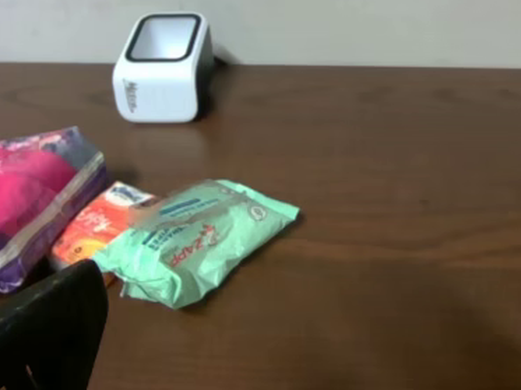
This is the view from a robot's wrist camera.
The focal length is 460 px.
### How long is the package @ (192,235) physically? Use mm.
111 mm

